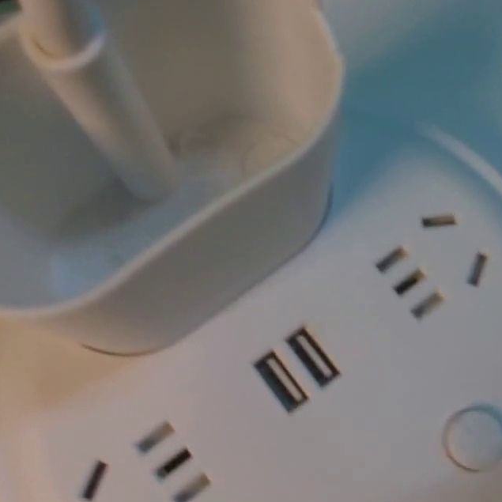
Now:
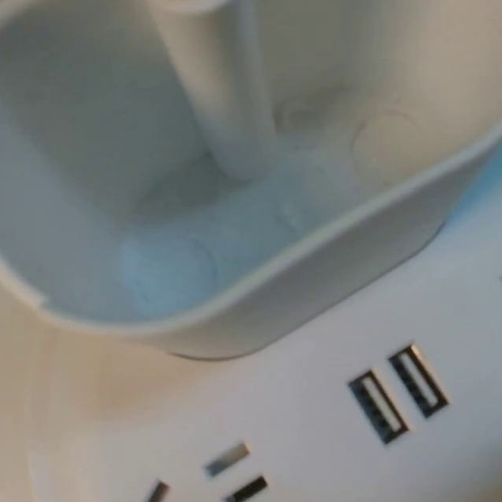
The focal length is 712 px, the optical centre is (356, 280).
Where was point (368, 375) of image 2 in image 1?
[271, 355]
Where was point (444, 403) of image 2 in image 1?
[337, 374]
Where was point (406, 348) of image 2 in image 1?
[301, 330]
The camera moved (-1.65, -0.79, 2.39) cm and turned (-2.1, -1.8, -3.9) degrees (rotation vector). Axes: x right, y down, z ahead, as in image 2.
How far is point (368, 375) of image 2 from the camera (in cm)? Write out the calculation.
Match in image 1: (271, 355)
Lens distortion: small
With the camera's turn undone = (271, 355) rotated by (2.1, 1.8, 3.9) degrees = (290, 323)
Disparity in x = 290 - 368 = -78 px
Pixels from centre = 290 - 356 = -66 px
Depth = (focal length · move right - pixels from centre · move ahead) / disparity = (712 · (-1.65) - (-66) · 2.39) / (-78) = (-1174.8 - (-157.74)) / (-78) = -1017.06 / (-78) = 13.0 cm
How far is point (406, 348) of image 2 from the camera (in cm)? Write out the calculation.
Match in image 1: (301, 330)
Lens distortion: small
With the camera's turn undone = (301, 330) rotated by (2.1, 1.8, 3.9) degrees = (321, 301)
Disparity in x = 321 - 406 = -85 px
Pixels from centre = 321 - 356 = -35 px
Depth = (focal length · move right - pixels from centre · move ahead) / disparity = (712 · (-1.65) - (-35) · 2.39) / (-85) = (-1174.8 - (-83.65)) / (-85) = -1091.15 / (-85) = 12.8 cm
